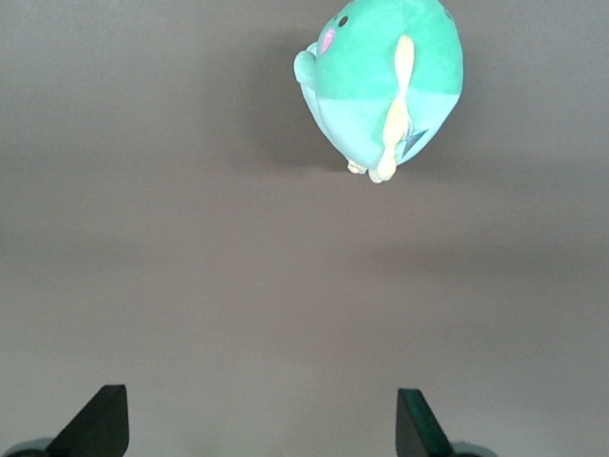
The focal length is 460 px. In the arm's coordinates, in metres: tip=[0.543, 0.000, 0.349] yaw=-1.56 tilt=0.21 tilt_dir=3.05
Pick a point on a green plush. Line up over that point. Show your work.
Green plush: pixel (382, 72)
Spot straight below the gripper: (290, 185)
Offset right in the image ~ 0.063 m
Offset up in the image ~ 0.112 m
Image right, in the arm's axes = (cos(yaw), sin(yaw)) = (cos(-1.56), sin(-1.56)) = (0.011, -1.000)
Image up, in the arm's axes = (-sin(yaw), cos(yaw)) = (1.000, 0.011)
Move = offset right * image right + offset up * image up = 0.063 * (0.011, -1.000) + 0.112 * (1.000, 0.011) = (0.113, -0.062) m
Goal = tip + move = (0.543, 0.000) + (0.113, -0.062) = (0.656, -0.062) m
Length of the move = sqrt(0.113**2 + (-0.062)**2) = 0.129 m
Lined up before the move (within 0.02 m)? 0.129 >= 0.02, so no
